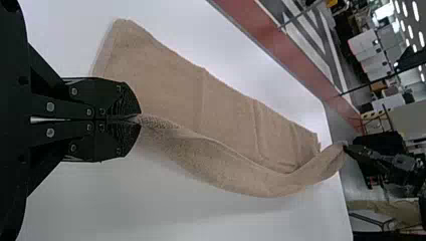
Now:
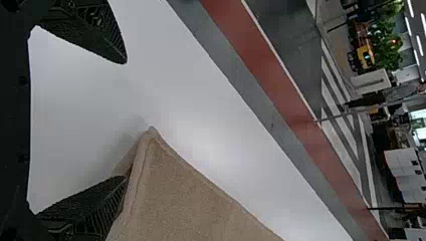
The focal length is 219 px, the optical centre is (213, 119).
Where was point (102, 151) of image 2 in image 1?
[103, 45]
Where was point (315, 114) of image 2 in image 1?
[278, 20]
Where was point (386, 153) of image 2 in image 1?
[349, 41]
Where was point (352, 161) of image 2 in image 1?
[320, 57]
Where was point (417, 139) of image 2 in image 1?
[376, 20]
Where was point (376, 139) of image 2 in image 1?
[339, 30]
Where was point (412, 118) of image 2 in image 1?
[370, 1]
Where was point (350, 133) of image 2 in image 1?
[314, 31]
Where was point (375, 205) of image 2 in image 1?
[345, 90]
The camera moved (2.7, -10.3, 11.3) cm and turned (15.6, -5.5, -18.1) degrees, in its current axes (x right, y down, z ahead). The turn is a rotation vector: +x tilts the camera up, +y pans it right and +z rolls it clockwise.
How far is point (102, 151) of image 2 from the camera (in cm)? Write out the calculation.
Match in image 1: (103, 45)
Lens distortion: small
Corrected for the turn = (103, 45) rotated by (-15.6, 5.5, 18.1) degrees = (151, 84)
Shift in y = 84 - 151 = -67 px
Pixels from centre = 84 - 119 = -35 px
Depth = (focal length · move down - pixels from centre · move ahead) / shift = (219 · (-10.3) - (-35) · 11.3) / (-67) = (-2255.7 - (-395.5)) / (-67) = -1860.2 / (-67) = 27.8 cm
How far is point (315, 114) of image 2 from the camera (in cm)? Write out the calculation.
Match in image 1: (278, 20)
Lens distortion: small
Corrected for the turn = (278, 20) rotated by (-15.6, 5.5, 18.1) degrees = (314, 109)
Shift in y = 109 - 114 = -5 px, too small to triangulate
Estimated depth ≈ 371.2 cm
